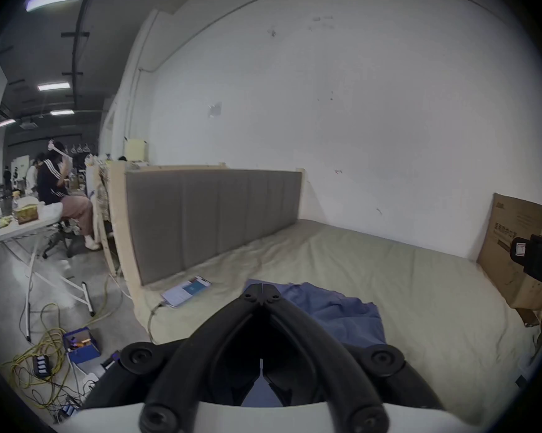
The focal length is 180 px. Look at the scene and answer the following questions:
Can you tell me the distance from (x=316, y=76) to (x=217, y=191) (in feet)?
4.012

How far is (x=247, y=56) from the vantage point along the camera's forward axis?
1.311 metres

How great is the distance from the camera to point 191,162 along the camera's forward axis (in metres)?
2.006

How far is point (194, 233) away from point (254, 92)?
145.5 cm

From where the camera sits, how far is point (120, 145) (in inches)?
99.52

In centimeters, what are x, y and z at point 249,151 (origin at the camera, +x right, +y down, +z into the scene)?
(-18.9, -59.4, 152.1)

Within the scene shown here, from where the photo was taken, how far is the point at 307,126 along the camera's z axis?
1206 millimetres

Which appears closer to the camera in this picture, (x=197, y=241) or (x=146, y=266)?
(x=146, y=266)

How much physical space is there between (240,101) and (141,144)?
2571 millimetres

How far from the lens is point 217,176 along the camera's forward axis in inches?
23.67

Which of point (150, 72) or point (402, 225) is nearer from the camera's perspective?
point (402, 225)

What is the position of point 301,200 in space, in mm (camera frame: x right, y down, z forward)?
(225, -122, 1303)

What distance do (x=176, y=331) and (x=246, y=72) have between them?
2000 millimetres

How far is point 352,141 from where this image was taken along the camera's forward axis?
1.065 meters

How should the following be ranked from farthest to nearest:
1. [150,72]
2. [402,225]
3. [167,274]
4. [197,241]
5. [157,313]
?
[150,72] > [402,225] > [197,241] > [167,274] > [157,313]

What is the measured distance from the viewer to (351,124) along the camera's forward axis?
1.035 metres

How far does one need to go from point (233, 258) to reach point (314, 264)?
326 mm

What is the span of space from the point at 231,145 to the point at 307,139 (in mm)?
792

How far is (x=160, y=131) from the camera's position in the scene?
2367 millimetres

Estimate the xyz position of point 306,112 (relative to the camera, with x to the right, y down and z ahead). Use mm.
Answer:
(280, -792, 1182)

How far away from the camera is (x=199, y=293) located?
1.517ft

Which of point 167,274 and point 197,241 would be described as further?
point 197,241

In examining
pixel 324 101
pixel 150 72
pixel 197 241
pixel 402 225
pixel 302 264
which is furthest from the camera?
pixel 150 72
